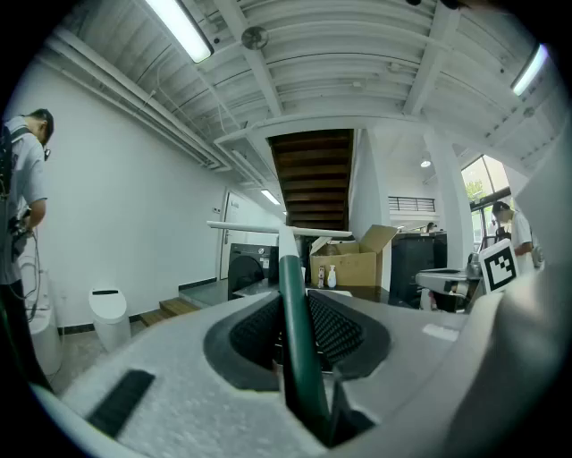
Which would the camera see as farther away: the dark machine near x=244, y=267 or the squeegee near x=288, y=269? dark machine
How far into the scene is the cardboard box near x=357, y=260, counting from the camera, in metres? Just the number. 1.00
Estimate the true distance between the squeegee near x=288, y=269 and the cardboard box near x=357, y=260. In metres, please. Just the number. 1.05
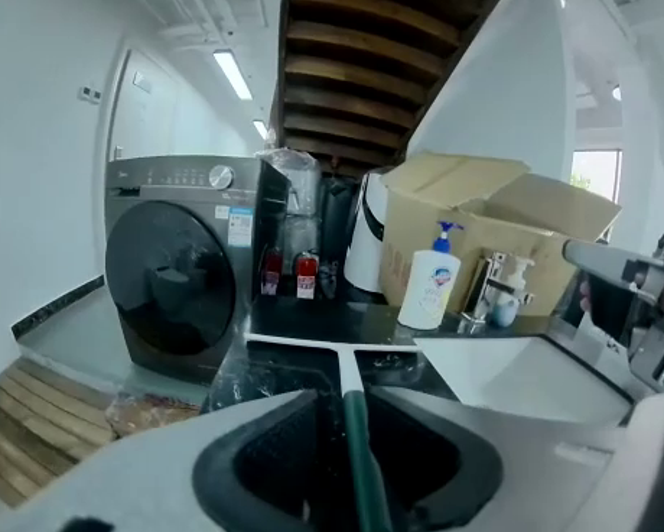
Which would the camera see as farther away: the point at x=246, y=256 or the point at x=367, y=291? point at x=367, y=291
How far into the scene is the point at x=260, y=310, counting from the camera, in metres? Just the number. 0.36
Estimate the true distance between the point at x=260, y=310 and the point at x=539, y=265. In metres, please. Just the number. 0.70
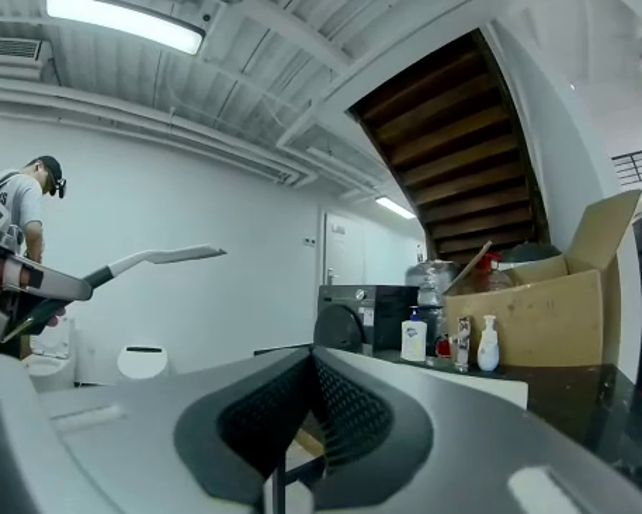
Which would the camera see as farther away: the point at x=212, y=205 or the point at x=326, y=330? point at x=212, y=205
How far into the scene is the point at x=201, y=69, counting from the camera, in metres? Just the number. 1.31
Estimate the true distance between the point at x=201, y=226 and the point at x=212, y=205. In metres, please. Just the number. 0.27
